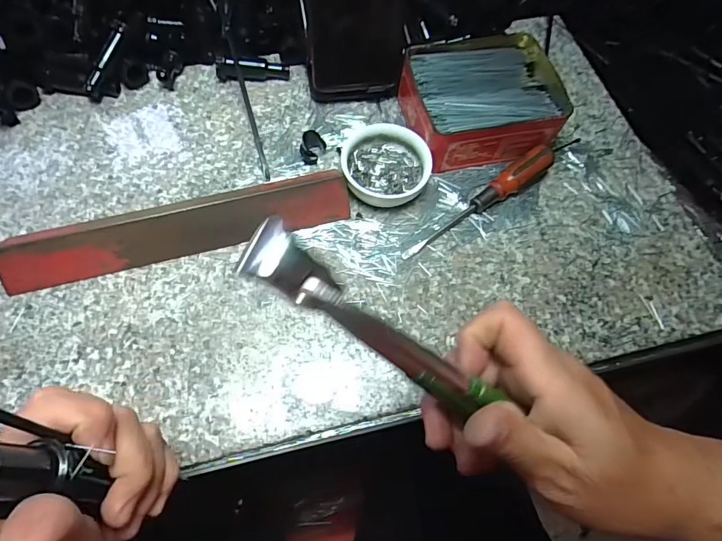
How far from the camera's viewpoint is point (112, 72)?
390mm

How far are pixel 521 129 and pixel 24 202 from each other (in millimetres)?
406

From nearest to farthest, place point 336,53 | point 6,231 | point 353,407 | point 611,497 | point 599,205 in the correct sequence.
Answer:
1. point 611,497
2. point 353,407
3. point 6,231
4. point 599,205
5. point 336,53

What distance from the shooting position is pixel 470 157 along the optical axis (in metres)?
0.39

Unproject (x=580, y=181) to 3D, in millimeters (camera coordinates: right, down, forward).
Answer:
(191, -78, 404)

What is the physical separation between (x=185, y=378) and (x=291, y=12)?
0.33 metres

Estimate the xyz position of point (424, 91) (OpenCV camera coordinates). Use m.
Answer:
(0.053, -0.153, 0.388)

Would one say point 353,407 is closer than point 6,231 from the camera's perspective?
Yes

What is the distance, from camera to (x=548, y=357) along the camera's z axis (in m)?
0.20

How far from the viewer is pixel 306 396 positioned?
1.006ft

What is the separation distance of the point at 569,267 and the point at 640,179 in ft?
0.40

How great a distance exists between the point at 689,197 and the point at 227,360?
0.44 m

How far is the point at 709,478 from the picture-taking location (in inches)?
7.98

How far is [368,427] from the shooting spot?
1.000 feet

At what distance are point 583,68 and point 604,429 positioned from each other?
0.41 meters

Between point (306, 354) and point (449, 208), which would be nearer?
point (306, 354)

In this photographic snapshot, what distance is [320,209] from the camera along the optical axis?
0.36 meters

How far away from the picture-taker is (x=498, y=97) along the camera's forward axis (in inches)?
15.49

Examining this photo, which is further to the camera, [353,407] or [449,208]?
[449,208]

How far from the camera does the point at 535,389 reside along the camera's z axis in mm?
196

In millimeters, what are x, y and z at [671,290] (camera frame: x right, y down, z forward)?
(242, 16, 365)

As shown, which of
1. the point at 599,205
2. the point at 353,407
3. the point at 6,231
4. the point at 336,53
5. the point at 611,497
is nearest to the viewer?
the point at 611,497

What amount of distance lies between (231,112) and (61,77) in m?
0.15
